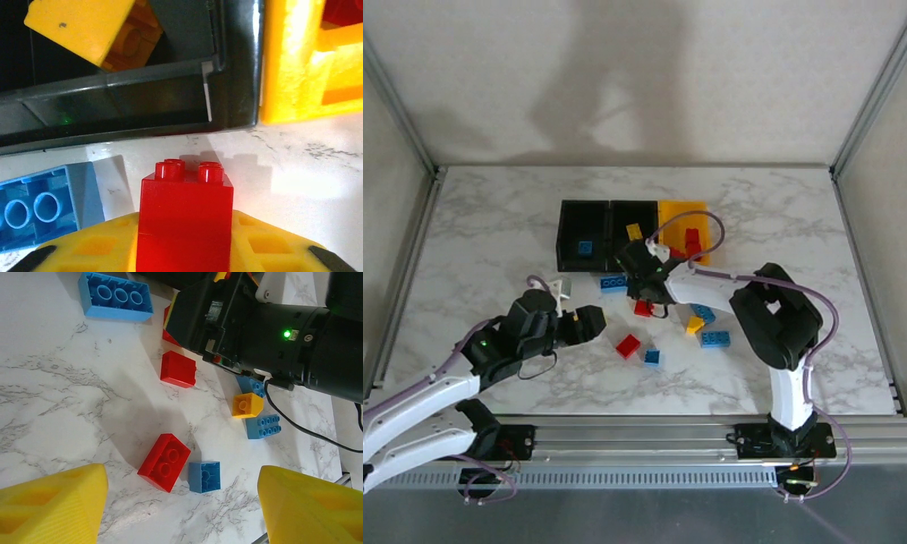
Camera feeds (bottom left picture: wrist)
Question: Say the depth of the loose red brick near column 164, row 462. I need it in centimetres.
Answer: 21.6 cm

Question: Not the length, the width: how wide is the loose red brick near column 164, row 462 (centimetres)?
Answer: 3.7 cm

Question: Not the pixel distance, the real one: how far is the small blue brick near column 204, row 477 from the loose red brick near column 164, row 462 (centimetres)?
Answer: 6.7 cm

